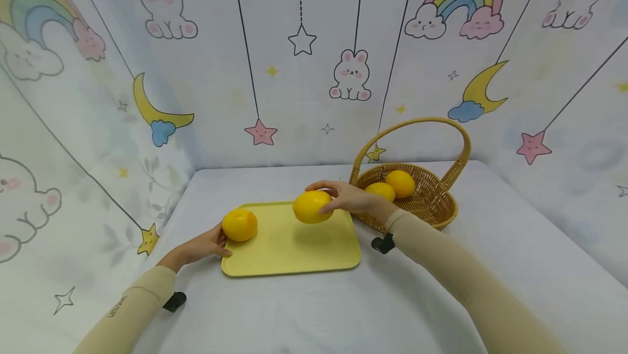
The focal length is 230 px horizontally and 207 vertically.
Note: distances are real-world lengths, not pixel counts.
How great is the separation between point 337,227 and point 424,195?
286 mm

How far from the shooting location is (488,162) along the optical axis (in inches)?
31.43

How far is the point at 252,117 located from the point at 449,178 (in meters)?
0.569

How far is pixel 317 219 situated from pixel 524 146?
0.683 meters

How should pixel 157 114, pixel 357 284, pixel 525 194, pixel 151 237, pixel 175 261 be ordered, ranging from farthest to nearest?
pixel 525 194 → pixel 157 114 → pixel 151 237 → pixel 357 284 → pixel 175 261

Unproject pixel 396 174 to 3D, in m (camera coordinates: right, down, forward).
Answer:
(0.235, -0.008, 0.644)

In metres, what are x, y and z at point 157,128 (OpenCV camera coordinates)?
(-0.413, -0.144, 0.615)

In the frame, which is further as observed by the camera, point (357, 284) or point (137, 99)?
point (137, 99)

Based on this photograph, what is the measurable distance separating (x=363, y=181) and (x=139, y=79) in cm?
63.1

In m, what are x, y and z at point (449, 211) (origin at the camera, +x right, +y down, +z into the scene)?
(0.337, 0.093, 0.568)

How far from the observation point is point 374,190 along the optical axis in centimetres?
59.9

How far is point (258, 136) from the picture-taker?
2.396ft

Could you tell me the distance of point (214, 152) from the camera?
0.742 metres

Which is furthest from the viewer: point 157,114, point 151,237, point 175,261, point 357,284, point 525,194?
point 525,194

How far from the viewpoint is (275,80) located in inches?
24.04

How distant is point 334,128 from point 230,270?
1.713ft

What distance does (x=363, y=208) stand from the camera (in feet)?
1.455

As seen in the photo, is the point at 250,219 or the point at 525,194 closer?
the point at 250,219

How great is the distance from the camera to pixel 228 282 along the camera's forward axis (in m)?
0.475

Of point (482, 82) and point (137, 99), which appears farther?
point (482, 82)

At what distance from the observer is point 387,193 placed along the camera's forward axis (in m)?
0.599

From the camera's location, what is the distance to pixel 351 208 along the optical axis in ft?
1.481

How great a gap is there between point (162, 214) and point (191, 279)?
8.92 inches
